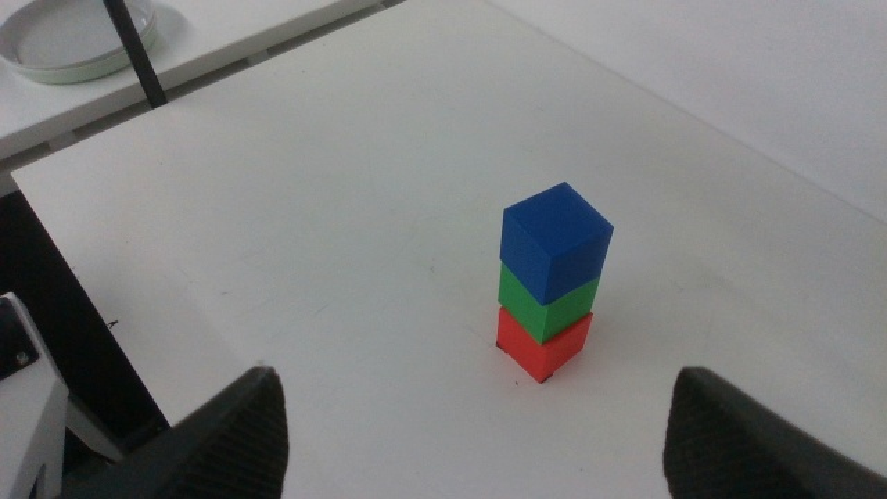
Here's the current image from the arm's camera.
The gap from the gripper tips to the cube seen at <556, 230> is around 273 mm.
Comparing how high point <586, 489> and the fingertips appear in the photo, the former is lower.
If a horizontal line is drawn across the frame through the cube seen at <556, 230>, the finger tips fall below it.
